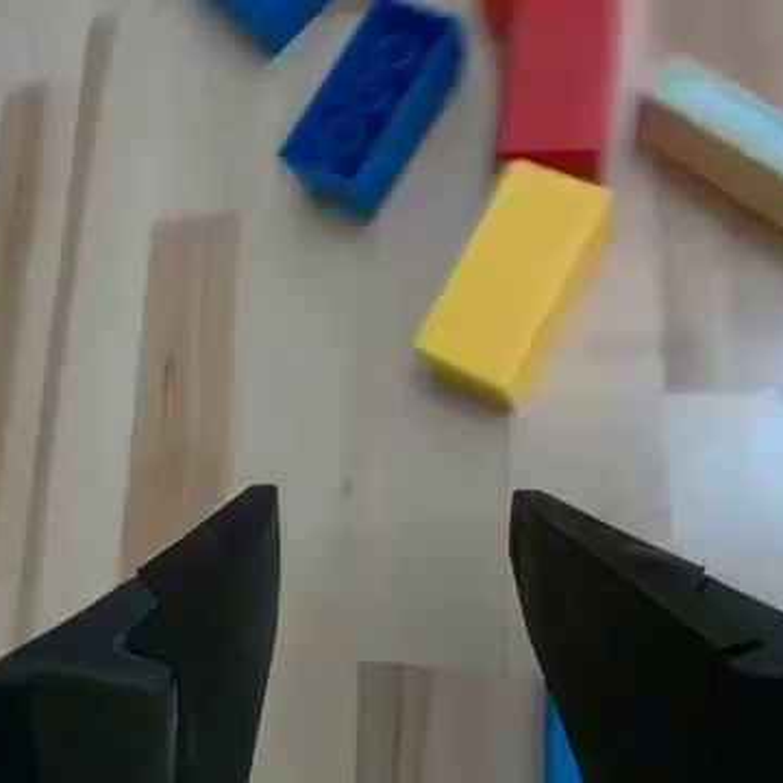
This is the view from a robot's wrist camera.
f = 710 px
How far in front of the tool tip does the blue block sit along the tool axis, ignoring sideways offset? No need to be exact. 145 mm in the pointing direction.
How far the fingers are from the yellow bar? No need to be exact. About 102 mm from the yellow bar.
